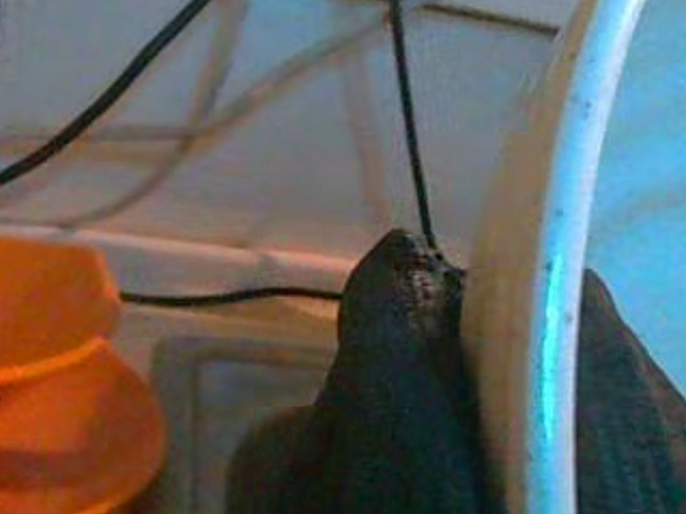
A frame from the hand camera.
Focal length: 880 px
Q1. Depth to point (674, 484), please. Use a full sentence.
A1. Seen from the camera, point (674, 484) lies at a depth of 2.3 in.

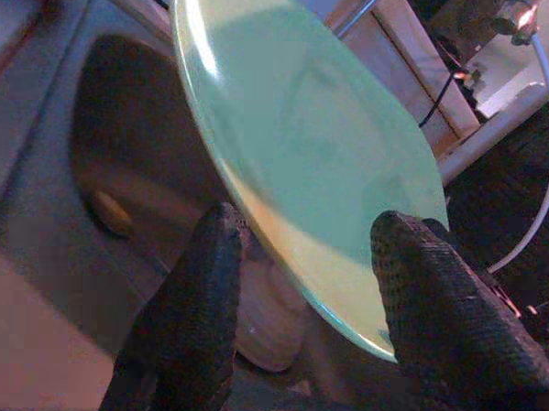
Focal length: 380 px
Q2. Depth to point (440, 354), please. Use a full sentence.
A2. Seen from the camera, point (440, 354) lies at a depth of 2.5 in.

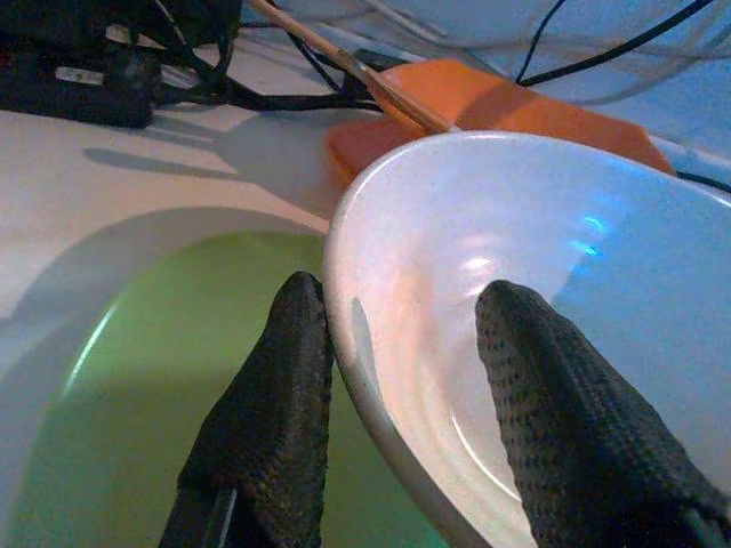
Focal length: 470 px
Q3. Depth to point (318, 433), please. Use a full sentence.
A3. Seen from the camera, point (318, 433) lies at a depth of 2.6 in.

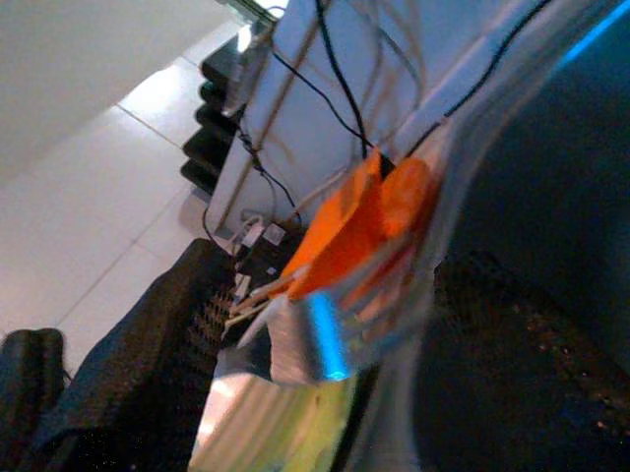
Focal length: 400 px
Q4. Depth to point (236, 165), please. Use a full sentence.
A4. Seen from the camera, point (236, 165) lies at a depth of 29.0 in.

